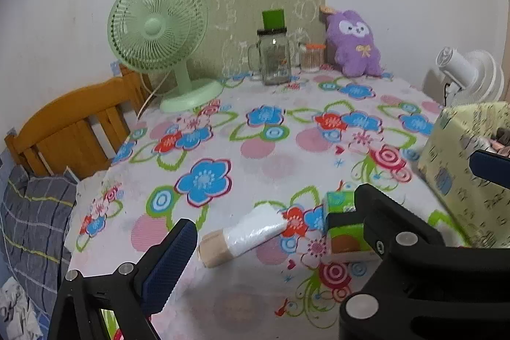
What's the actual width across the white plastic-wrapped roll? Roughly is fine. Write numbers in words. Three centimetres
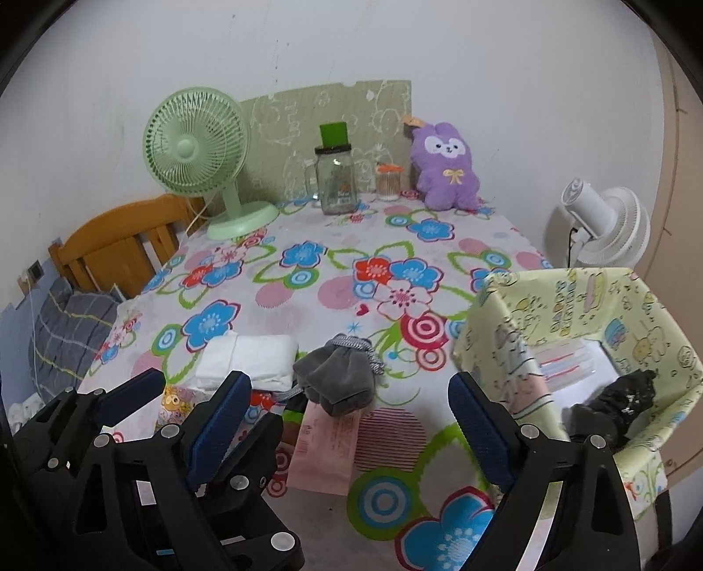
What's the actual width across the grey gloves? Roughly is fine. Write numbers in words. Six centimetres
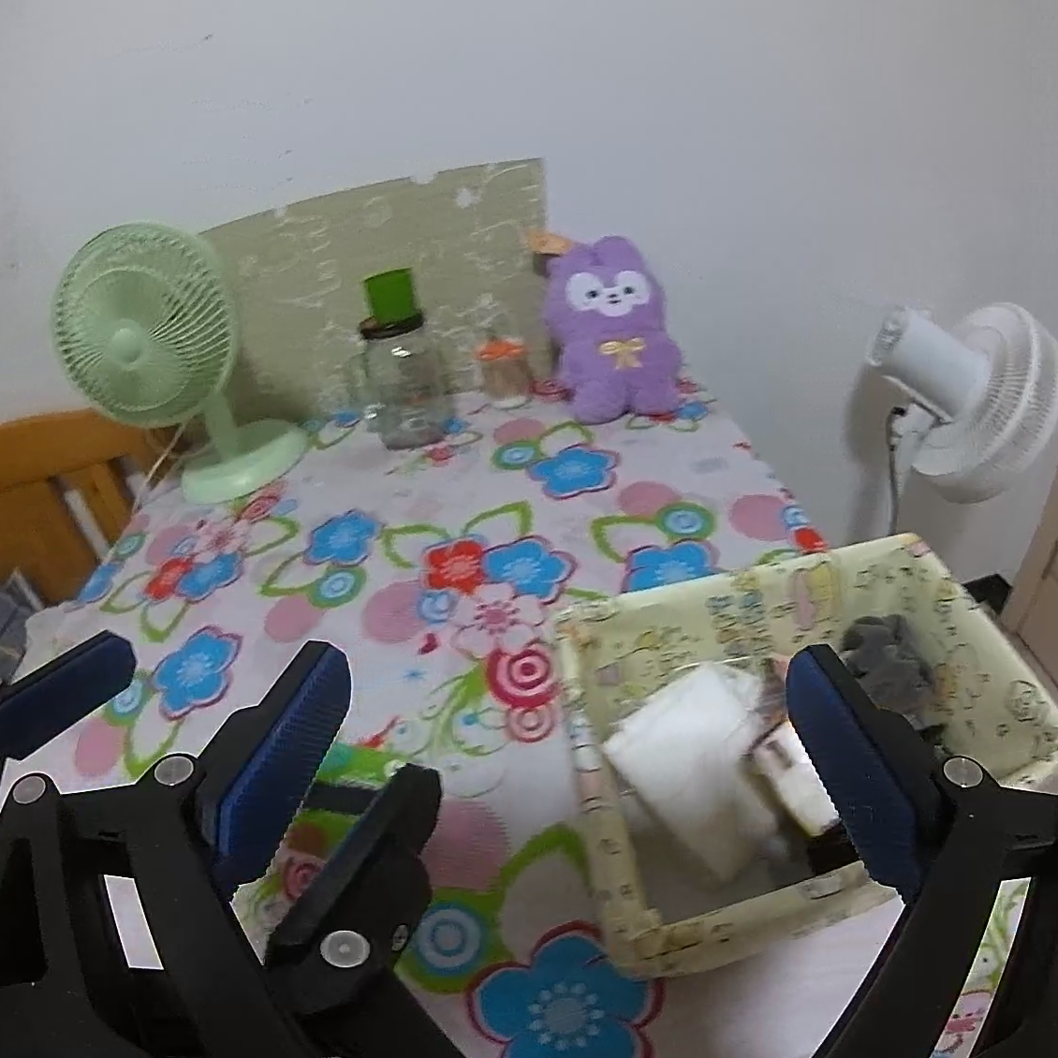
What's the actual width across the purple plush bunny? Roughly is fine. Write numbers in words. Thirteen centimetres
